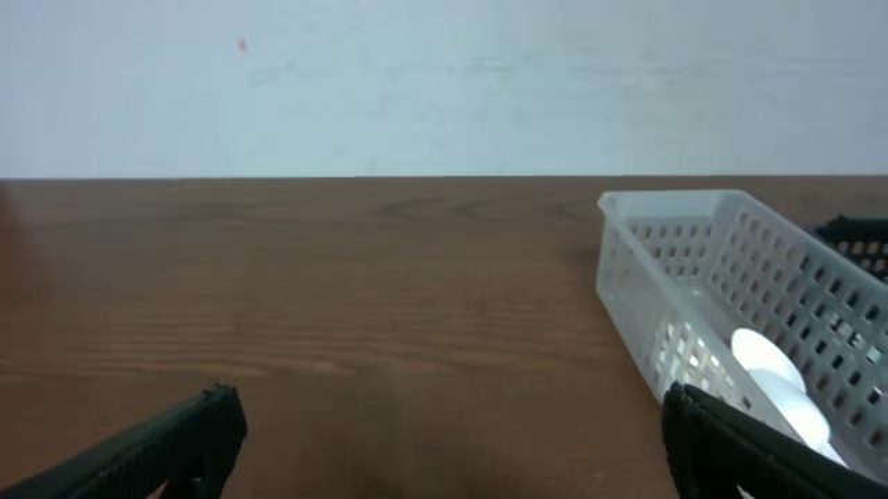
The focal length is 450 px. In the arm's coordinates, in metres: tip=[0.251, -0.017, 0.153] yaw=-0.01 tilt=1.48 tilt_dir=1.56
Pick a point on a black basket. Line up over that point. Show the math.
Black basket: at (855, 236)
Spot straight below the gripper: below the image
Offset right in the image ≈ 0.319 m
Offset up in the image ≈ 0.239 m
Image right, in the arm's axes = (cos(yaw), sin(yaw)) = (cos(-0.01), sin(-0.01)) = (1.000, -0.010)
Image up, in the arm's axes = (-sin(yaw), cos(yaw)) = (0.010, 1.000)
Move = offset right × image right + offset up × image up = 0.319 × (1.000, -0.010) + 0.239 × (0.010, 1.000) = (0.321, 0.236) m
New position = tip + move = (0.251, -0.017) + (0.321, 0.236) = (0.572, 0.219) m
Distance to move = √(0.321² + 0.236²) = 0.398 m
Lined up already (within 0.02 m)? 0.398 ≥ 0.02, so no
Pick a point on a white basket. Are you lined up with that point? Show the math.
White basket: at (713, 269)
Spot straight below the gripper: below the image
Offset right in the image ≈ 0.241 m
Offset up in the image ≈ 0.270 m
Image right, in the arm's axes = (cos(yaw), sin(yaw)) = (cos(-0.01), sin(-0.01)) = (1.000, -0.010)
Image up, in the arm's axes = (-sin(yaw), cos(yaw)) = (0.010, 1.000)
Move = offset right × image right + offset up × image up = 0.241 × (1.000, -0.010) + 0.270 × (0.010, 1.000) = (0.244, 0.268) m
New position = tip + move = (0.251, -0.017) + (0.244, 0.268) = (0.495, 0.251) m
Distance to move = √(0.244² + 0.268²) = 0.362 m
Lined up (within 0.02 m)? 0.362 ≥ 0.02, so no
